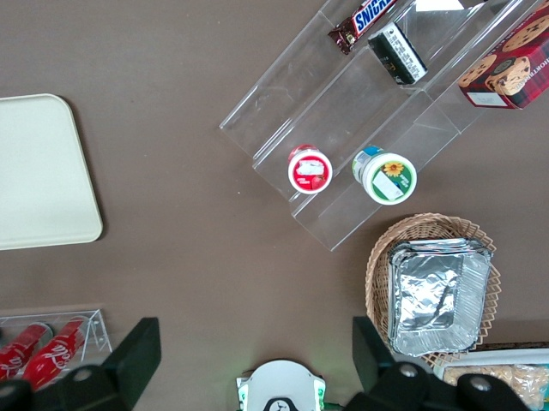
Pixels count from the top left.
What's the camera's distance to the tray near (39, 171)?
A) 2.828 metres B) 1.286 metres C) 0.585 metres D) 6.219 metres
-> C
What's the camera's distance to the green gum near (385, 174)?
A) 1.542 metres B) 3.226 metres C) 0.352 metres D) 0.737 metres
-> C
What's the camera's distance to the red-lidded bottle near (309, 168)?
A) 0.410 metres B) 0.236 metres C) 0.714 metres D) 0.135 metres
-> A
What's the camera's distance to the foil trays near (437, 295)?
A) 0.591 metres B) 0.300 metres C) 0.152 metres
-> A
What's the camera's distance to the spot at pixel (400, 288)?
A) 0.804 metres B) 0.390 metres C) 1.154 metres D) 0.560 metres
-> D
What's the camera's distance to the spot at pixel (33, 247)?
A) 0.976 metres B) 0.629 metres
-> B
